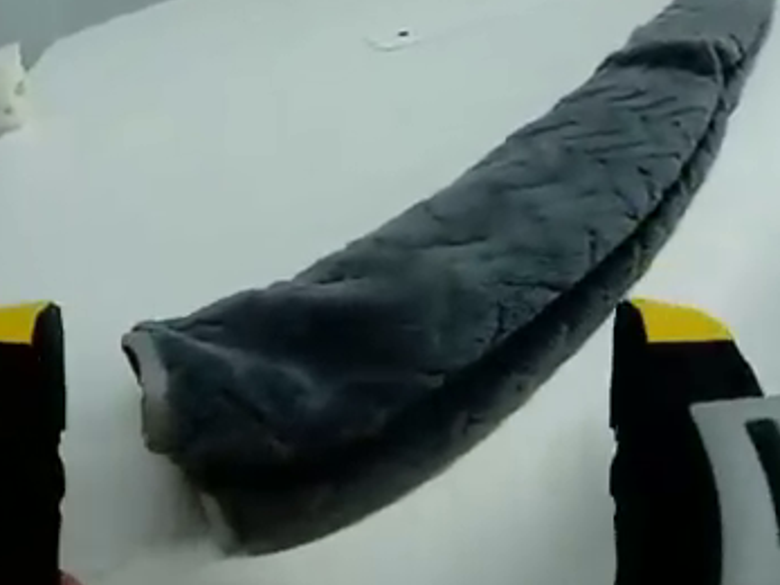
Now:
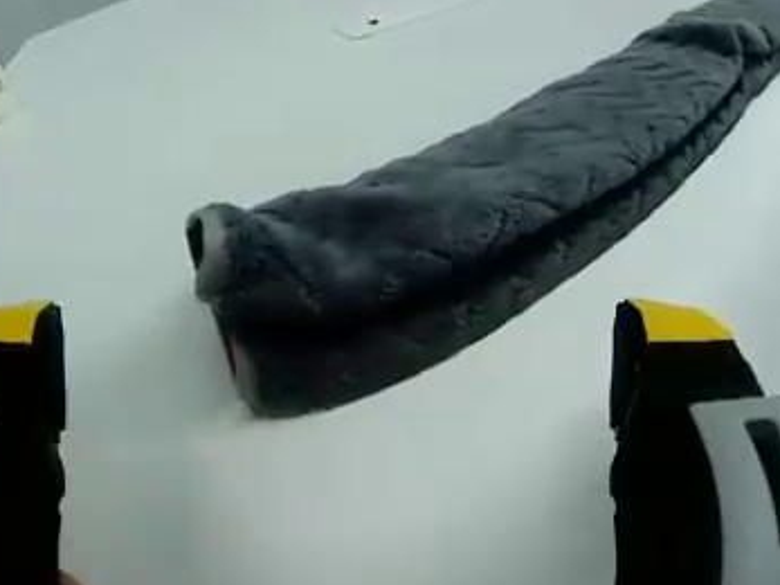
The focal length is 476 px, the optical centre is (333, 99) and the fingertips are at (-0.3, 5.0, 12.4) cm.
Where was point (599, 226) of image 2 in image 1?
[602, 296]
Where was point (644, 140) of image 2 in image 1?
[639, 188]
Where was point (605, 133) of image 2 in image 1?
[596, 185]
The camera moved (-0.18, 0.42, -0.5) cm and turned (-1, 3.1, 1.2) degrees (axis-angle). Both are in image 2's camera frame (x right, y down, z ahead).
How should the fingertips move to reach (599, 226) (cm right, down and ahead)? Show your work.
Same point in image 1: (602, 296)
Lens distortion: too large to triangulate
Estimated depth ≈ 17.1 cm
Right of the camera ≈ 11.1 cm
Down from the camera ≈ 5.3 cm
From the fingertips = (right, down, depth) - fingertips = (11.1, 5.3, 17.1) - (-0.3, 5.0, 12.4) = (11.4, 0.3, 4.7) cm
If I closed now, would that point be between the fingertips? no
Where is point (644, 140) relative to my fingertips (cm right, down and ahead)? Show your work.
Same point in image 1: (639, 188)
Lens distortion: too large to triangulate
Estimated depth ≈ 18.6 cm
Right of the camera ≈ 14.4 cm
Down from the camera ≈ 1.9 cm
From the fingertips = (right, down, depth) - fingertips = (14.4, 1.9, 18.6) - (-0.3, 5.0, 12.4) = (14.7, -3.1, 6.2) cm
If I closed now, would that point be between the fingertips? no
